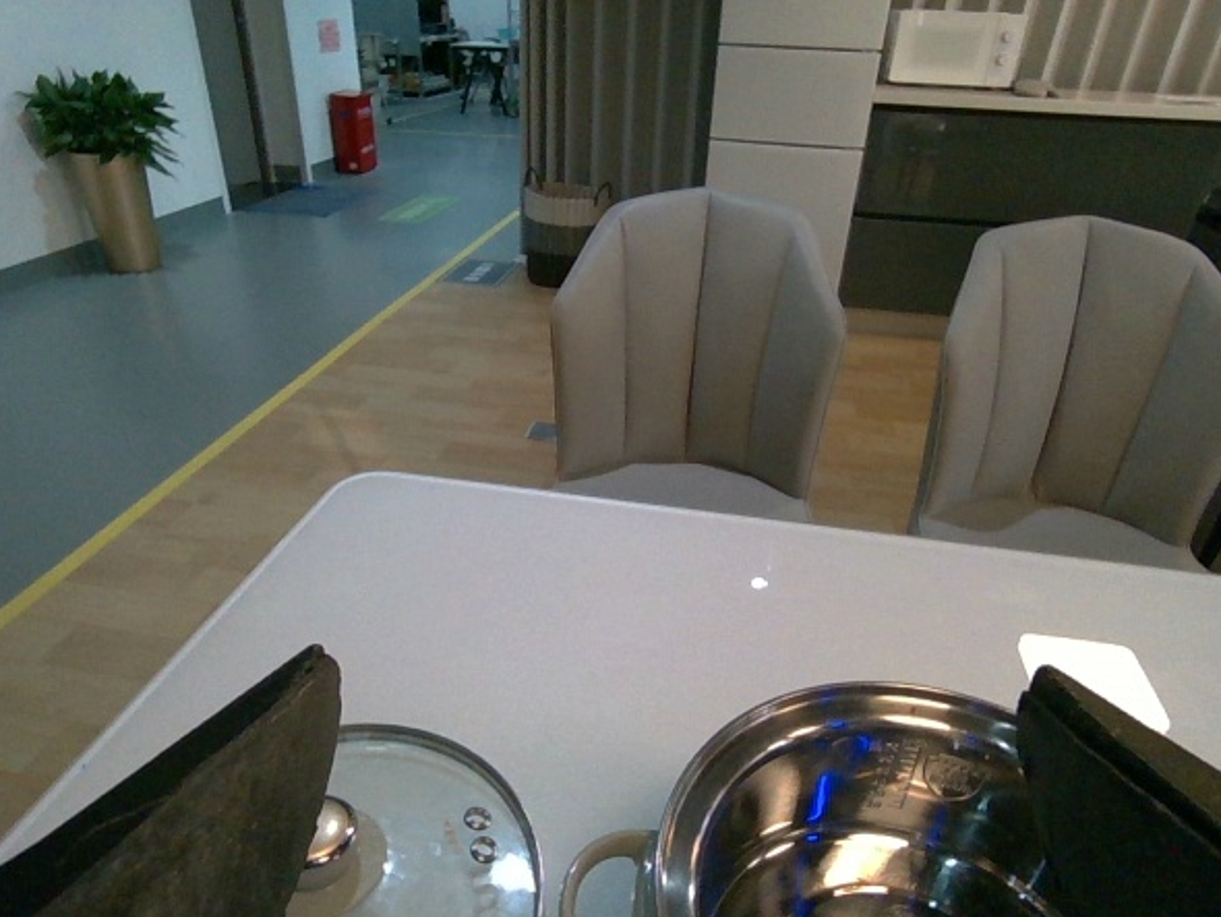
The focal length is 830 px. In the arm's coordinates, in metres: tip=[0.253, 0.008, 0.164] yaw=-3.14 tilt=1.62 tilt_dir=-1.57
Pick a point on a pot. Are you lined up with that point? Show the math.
Pot: pixel (696, 810)
Spot straight below the gripper: below the picture
Error right in the picture ≈ 0.037 m
Error up in the picture ≈ 0.171 m
Picture right, in the arm's axes = (cos(yaw), sin(yaw)) = (cos(-3.14), sin(-3.14)) = (-1.000, -0.002)
Picture up, in the arm's axes = (-sin(yaw), cos(yaw)) = (0.002, -1.000)
Move = error right * picture right + error up * picture up = 0.037 * (-1.000, -0.002) + 0.171 * (0.002, -1.000) = (-0.037, -0.171) m
Target = tip + move = (0.253, 0.008) + (-0.037, -0.171) = (0.216, -0.163) m
Distance to move = sqrt((-0.037)^2 + (-0.171)^2) = 0.175 m
Lined up (within 0.02 m)? 0.175 >= 0.02, so no
